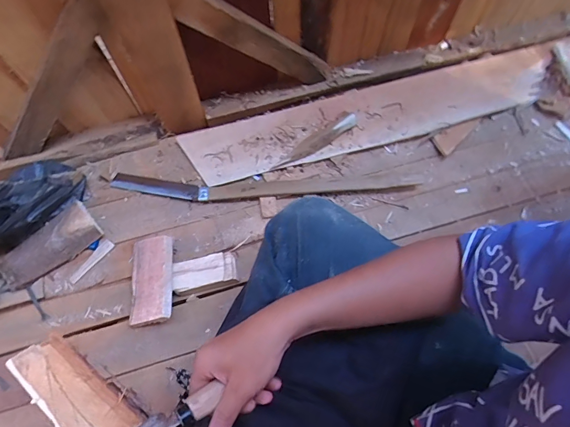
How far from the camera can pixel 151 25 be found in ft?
1.86

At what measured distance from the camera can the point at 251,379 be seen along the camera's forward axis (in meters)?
0.34

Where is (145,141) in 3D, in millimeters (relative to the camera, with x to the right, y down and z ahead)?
(-297, -154, 782)

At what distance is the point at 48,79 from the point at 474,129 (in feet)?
2.62

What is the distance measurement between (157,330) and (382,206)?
18.42 inches

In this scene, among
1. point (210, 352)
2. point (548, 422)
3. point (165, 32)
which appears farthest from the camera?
point (165, 32)

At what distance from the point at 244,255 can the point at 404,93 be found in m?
0.47

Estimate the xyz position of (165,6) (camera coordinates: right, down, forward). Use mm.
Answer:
(-177, -309, 546)

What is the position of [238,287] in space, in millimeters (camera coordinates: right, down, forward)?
(-83, 132, 659)

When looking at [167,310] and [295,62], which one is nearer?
[167,310]

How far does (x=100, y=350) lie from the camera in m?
0.62

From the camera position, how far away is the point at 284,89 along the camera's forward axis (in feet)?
2.61

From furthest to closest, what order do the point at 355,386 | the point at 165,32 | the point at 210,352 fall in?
the point at 165,32, the point at 355,386, the point at 210,352

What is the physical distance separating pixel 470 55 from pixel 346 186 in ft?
1.39

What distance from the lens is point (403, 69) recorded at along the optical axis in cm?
80.8

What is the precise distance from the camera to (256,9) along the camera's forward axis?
2.168ft

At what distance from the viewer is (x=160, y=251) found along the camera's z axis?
636mm

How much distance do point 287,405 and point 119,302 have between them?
391mm

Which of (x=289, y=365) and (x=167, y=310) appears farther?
(x=167, y=310)

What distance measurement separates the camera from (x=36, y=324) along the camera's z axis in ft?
2.09

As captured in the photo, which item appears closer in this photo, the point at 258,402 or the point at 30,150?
the point at 258,402

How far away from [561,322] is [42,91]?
76.0cm

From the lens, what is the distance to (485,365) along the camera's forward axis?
428 millimetres
